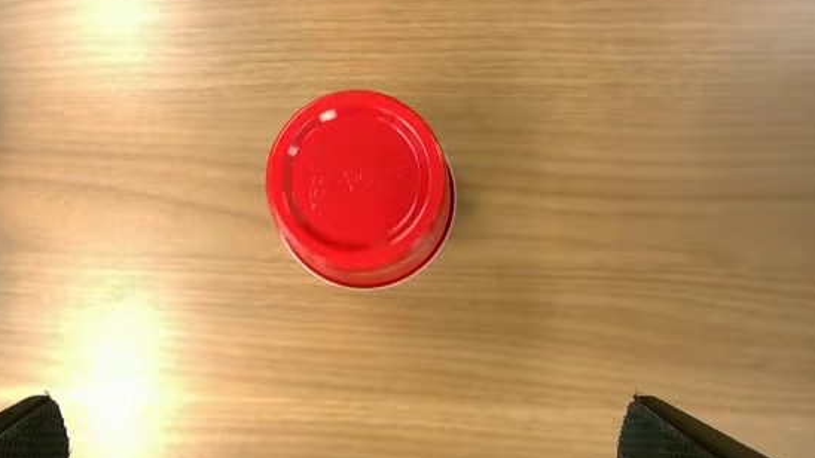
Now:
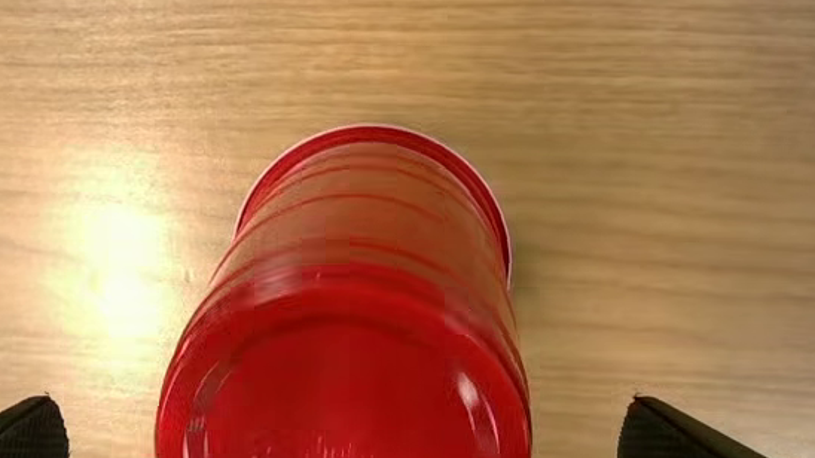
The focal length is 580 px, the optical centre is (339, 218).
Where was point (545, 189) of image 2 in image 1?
[476, 146]
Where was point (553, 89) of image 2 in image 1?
[478, 85]
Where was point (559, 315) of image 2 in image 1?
[491, 230]
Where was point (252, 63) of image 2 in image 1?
[294, 70]
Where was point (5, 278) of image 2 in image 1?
[117, 211]
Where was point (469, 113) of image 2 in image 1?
[427, 100]
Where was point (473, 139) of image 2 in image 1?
[430, 115]
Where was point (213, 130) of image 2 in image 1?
[268, 110]
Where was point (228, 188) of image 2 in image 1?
hidden
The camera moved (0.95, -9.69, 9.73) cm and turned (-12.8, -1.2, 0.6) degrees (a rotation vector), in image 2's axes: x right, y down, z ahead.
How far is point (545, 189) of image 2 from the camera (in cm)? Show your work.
Match in image 1: (476, 146)
Lens distortion: small
With the camera's turn undone = (476, 146) rotated by (12.8, 1.2, -0.6) degrees = (495, 6)
Parallax in y = 6 - 189 = -183 px
Pixels from centre = 6 - 218 = -212 px
Depth = (focal length * move down - pixels from centre * move ahead) / parallax = (580 * (-9.69) - (-212) * 9.73) / (-183) = (-5620.2 - (-2062.76)) / (-183) = -3557.44 / (-183) = 19.4 cm
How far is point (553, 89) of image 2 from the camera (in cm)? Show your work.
Match in image 1: (478, 85)
Lens distortion: small
With the camera's turn undone = (478, 85) rotated by (12.8, 1.2, -0.6) degrees = (501, -64)
Parallax in y = -64 - 89 = -153 px
Pixels from centre = -64 - 218 = -282 px
Depth = (focal length * move down - pixels from centre * move ahead) / parallax = (580 * (-9.69) - (-282) * 9.73) / (-153) = (-5620.2 - (-2743.86)) / (-153) = -2876.34 / (-153) = 18.8 cm
